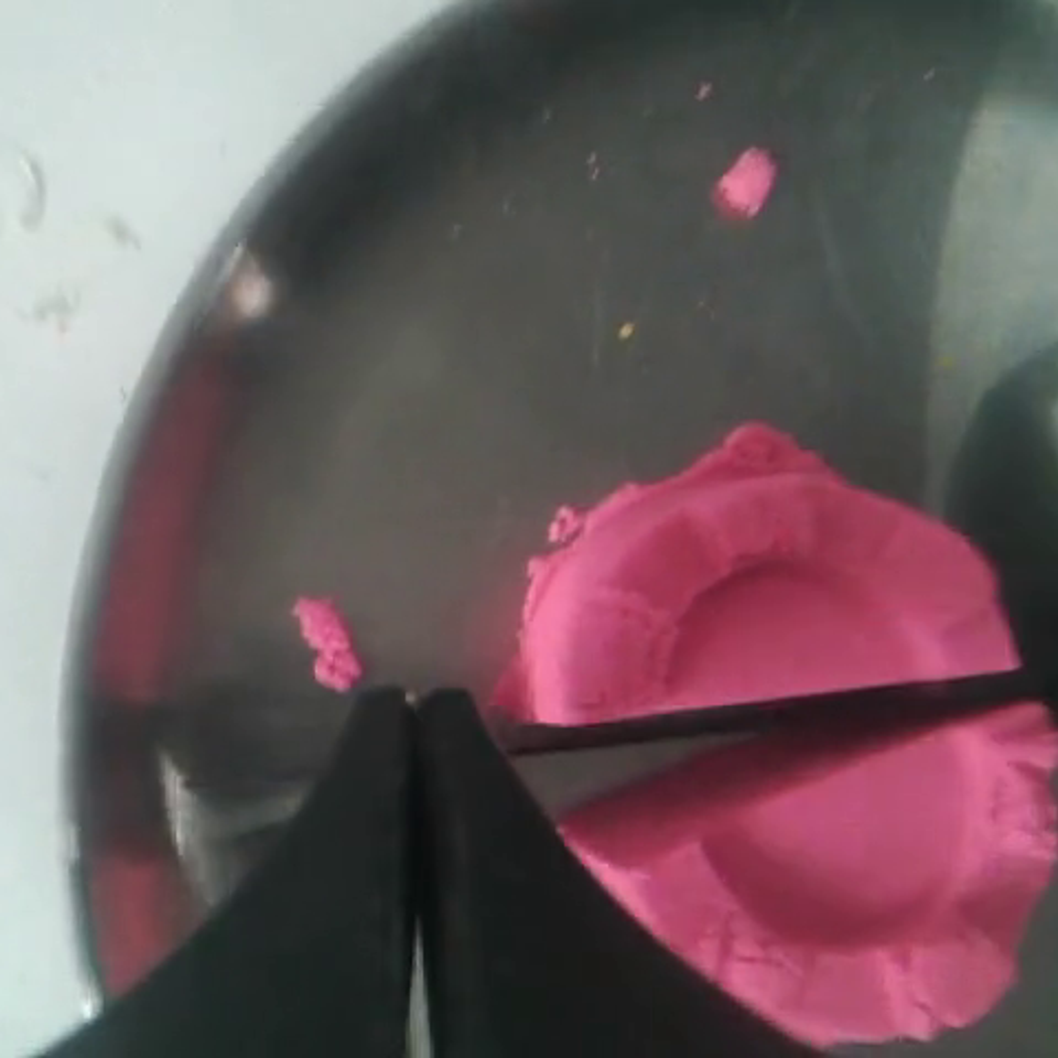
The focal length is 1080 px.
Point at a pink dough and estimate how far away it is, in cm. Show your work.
Location: (320, 622)
Opposite edges: (311, 599), (345, 690)
Apparent size = √((345 − 311)² + (690 − 599)²) = 97 px
Physical size ≈ 1.5 cm
Depth = focal length × physical size / apparent size = 1080 × 1.5 / 97 = 16.7 cm
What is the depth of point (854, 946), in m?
0.138
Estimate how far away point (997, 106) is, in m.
0.187
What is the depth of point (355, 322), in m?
0.172
